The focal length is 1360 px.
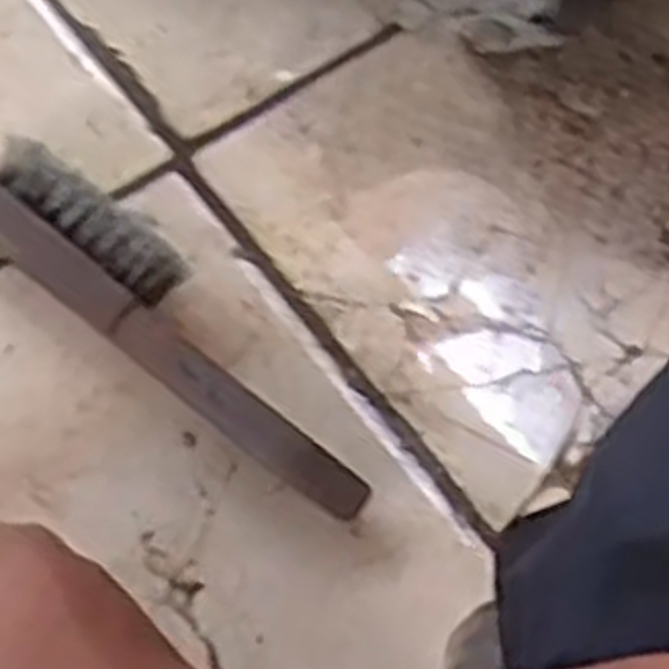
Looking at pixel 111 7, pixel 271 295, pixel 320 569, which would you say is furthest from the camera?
pixel 111 7

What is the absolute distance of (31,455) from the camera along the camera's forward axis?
58.3 cm

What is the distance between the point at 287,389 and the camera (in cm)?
59.6

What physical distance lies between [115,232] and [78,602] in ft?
0.951

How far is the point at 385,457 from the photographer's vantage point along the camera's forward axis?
587mm

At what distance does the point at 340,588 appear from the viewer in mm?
560

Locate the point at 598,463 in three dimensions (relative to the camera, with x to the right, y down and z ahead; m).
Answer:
(0.074, 0.036, 0.382)

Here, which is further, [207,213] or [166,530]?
[207,213]

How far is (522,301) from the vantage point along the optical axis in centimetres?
62.1

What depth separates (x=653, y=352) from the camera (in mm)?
607

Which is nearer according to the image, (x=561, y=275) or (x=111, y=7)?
(x=561, y=275)

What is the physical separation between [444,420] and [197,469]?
10.8 centimetres

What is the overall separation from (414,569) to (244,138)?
225mm

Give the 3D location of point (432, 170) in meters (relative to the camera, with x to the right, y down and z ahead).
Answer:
(0.047, -0.079, 0.649)

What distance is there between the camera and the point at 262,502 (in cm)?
57.5

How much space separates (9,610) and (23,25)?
1.406 feet

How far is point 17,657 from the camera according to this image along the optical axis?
31.9cm

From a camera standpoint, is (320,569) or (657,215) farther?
(657,215)

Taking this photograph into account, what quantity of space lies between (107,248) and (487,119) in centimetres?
19.7

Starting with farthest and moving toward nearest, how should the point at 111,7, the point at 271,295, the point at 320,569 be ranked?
the point at 111,7 → the point at 271,295 → the point at 320,569

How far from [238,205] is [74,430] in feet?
0.429

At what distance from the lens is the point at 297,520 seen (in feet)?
1.876

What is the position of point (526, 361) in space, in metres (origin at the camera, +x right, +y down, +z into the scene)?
(0.086, 0.012, 0.607)
